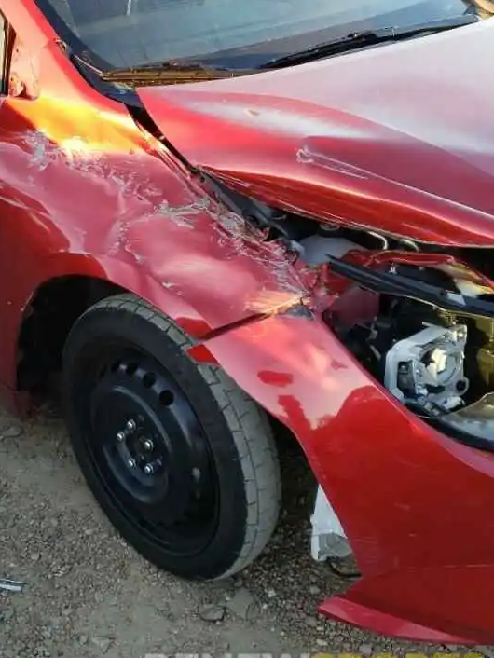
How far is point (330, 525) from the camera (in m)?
1.99
